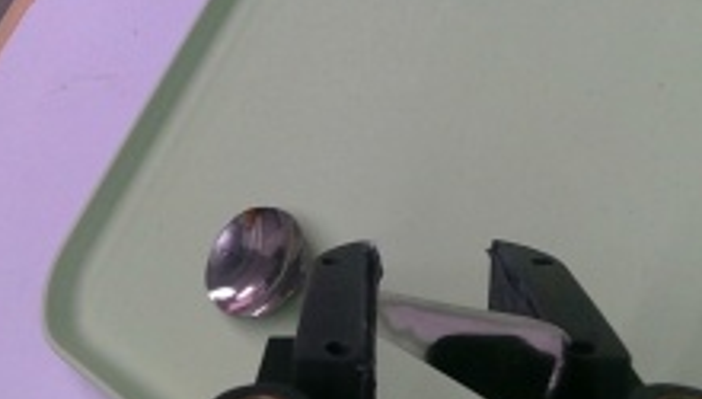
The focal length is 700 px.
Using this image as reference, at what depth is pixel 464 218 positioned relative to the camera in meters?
0.188

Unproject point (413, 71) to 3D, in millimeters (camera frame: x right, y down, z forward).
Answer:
(20, -40, 225)

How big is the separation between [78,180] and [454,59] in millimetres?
183

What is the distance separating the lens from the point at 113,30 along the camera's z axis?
356 millimetres

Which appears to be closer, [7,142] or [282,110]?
[282,110]

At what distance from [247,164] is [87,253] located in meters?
0.077

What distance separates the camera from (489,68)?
0.208m

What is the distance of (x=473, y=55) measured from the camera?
0.214 metres

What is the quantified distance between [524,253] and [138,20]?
0.287 metres

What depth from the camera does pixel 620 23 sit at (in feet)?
0.624

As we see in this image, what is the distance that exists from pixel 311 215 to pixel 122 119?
0.441ft

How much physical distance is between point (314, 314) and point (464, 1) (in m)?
0.164

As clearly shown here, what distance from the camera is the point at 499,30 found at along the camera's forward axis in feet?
0.700

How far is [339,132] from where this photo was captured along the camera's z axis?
23.0cm

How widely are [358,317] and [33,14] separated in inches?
15.93

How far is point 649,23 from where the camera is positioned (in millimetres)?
185

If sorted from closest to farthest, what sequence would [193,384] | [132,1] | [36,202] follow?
[193,384], [36,202], [132,1]

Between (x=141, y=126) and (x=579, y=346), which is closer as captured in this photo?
(x=579, y=346)

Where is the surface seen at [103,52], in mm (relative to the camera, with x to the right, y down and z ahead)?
(-122, -72, 351)

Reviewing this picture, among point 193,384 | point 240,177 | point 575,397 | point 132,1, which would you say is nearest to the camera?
point 575,397

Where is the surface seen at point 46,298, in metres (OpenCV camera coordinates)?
(-0.115, 0.037, 0.259)

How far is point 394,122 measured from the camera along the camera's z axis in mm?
219
